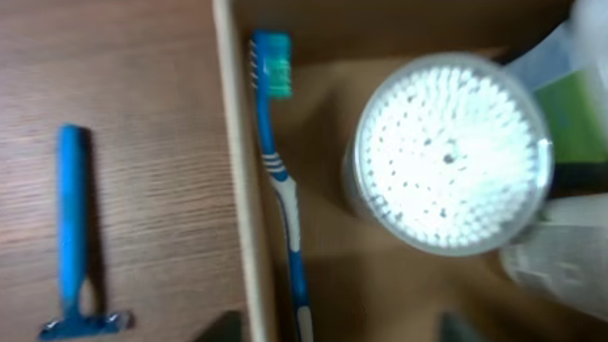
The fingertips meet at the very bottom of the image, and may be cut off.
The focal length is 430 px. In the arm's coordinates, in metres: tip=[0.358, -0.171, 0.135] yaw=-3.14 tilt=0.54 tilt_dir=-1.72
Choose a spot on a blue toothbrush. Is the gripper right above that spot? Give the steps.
Blue toothbrush: pixel (270, 42)
Spot straight below the gripper: (316, 261)
Offset right in the image ≈ -0.024 m
Offset up in the image ≈ 0.101 m
Image right, in the arm's axes = (cos(yaw), sin(yaw)) = (cos(-3.14), sin(-3.14)) = (-1.000, -0.002)
Image up, in the arm's axes = (-sin(yaw), cos(yaw)) = (0.002, -1.000)
Move = offset right · image right + offset up · image up = -0.024 · (-1.000, -0.002) + 0.101 · (0.002, -1.000) = (0.024, -0.101) m
Goal = tip + move = (0.358, -0.171) + (0.024, -0.101) = (0.382, -0.272) m
Distance to move = √(0.024² + (-0.101)²) = 0.104 m
Lined up (within 0.02 m)? 0.104 ≥ 0.02, so no
